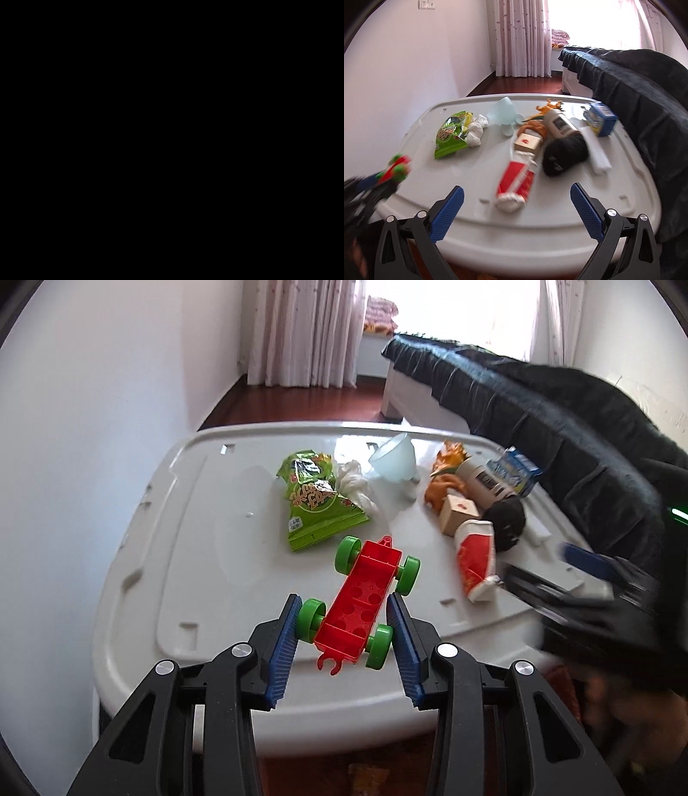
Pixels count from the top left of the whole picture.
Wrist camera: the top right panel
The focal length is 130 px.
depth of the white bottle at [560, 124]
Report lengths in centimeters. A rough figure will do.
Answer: 23 cm
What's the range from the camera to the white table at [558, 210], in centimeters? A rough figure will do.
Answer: 16 cm
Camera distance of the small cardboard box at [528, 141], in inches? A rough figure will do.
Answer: 9 in
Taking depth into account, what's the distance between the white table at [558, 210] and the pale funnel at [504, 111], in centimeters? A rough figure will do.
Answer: 21 cm
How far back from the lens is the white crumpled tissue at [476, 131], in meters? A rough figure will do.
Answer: 0.27 m
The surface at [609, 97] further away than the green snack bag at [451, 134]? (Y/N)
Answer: Y
